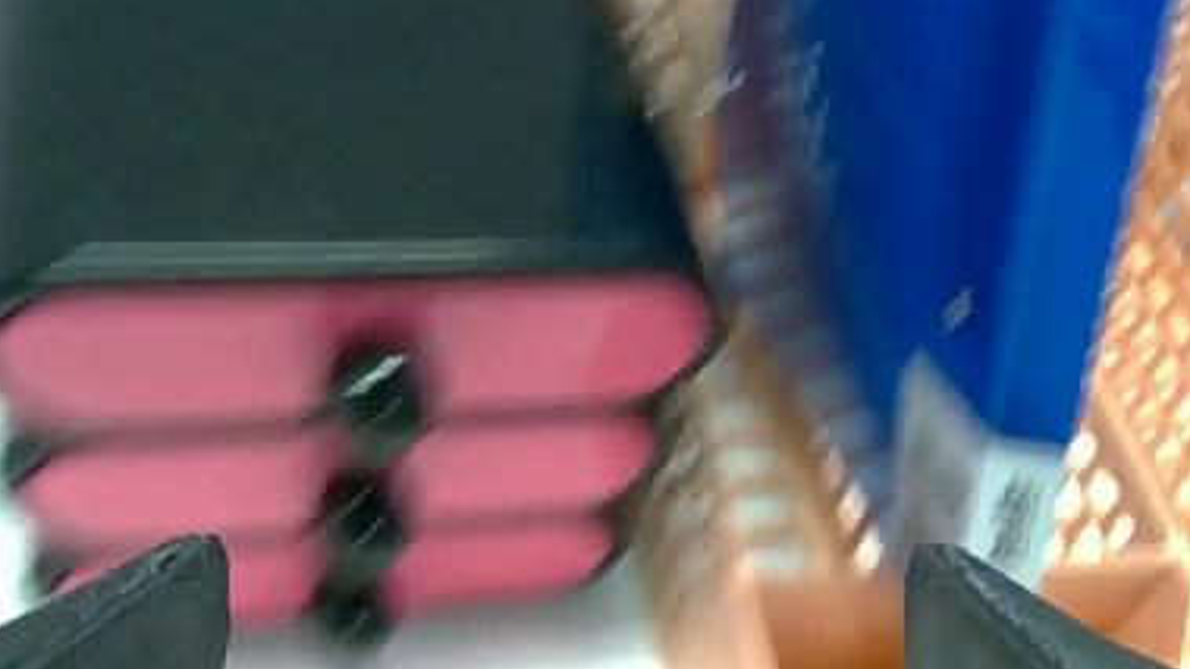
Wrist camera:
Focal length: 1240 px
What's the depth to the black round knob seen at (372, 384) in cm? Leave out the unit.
30.3

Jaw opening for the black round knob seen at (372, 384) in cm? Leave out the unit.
2.0

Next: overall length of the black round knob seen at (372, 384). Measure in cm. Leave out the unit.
3.0

